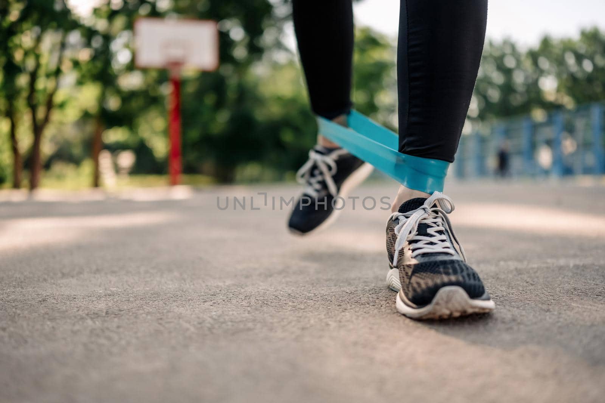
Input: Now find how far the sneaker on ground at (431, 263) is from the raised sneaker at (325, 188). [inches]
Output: 16.3
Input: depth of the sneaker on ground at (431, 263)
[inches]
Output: 30.5
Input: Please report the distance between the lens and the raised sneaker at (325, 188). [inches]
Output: 45.9
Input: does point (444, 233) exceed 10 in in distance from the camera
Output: Yes
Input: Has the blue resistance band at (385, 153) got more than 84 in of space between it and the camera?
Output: No
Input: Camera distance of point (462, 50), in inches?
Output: 32.3
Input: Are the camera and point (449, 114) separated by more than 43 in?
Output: No
